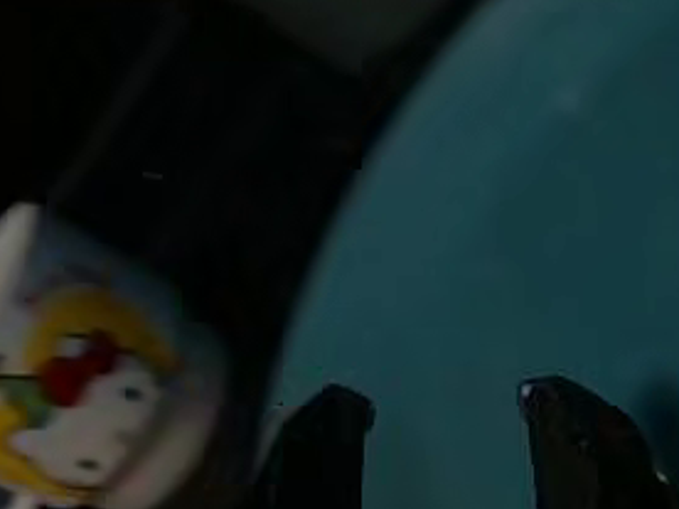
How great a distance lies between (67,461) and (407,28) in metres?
0.183

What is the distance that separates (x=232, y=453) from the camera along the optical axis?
316 millimetres

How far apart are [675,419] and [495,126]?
104 mm

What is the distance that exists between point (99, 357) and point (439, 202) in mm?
120

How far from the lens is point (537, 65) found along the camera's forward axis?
242 mm

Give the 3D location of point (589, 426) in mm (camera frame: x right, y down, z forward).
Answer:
(23, 16, 92)

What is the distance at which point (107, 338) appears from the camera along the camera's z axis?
305 mm

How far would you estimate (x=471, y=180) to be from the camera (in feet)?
0.801

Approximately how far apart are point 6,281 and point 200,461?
85mm

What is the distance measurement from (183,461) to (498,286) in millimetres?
144

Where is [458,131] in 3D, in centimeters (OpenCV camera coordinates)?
(2.9, -3.1, 25.0)

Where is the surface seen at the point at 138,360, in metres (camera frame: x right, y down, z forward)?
(-0.062, 0.033, 0.310)

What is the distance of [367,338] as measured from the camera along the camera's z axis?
0.802 ft

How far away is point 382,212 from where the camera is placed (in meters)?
0.258

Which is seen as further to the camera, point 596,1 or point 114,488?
point 114,488

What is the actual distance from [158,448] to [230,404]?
0.027 meters

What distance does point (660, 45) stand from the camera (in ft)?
0.715

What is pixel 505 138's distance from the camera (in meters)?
0.242

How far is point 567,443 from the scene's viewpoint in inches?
3.63
